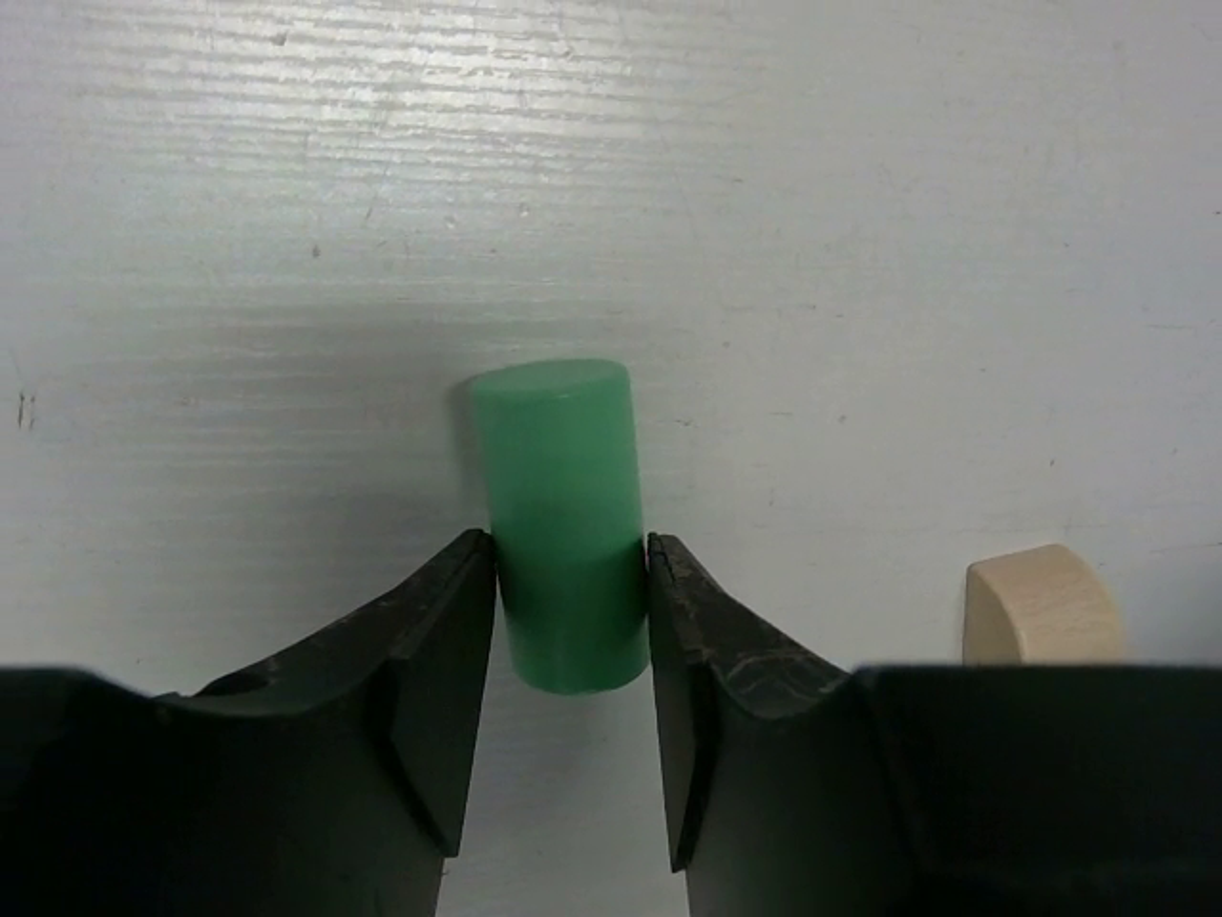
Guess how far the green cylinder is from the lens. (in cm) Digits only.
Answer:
12.9
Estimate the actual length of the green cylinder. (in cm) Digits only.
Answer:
6.4
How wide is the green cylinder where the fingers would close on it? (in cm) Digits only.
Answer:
2.8
